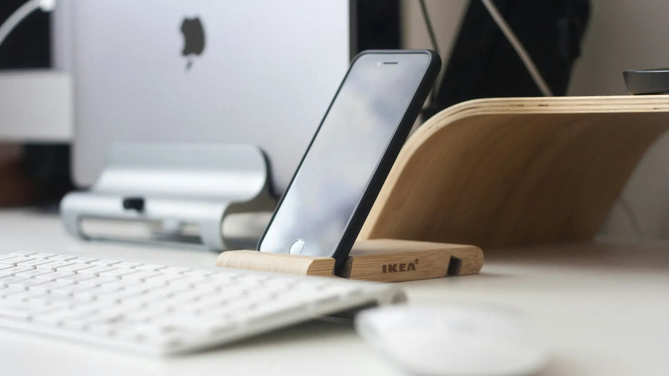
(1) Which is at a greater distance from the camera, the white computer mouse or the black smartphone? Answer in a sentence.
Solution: In terms of distance to the camera, between the white computer mouse and the black smartphone the larger belongs to the black smartphone.
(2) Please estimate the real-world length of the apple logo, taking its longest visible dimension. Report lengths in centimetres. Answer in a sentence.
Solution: At its longest, the apple logo measures roughly 3.9 centimetres.
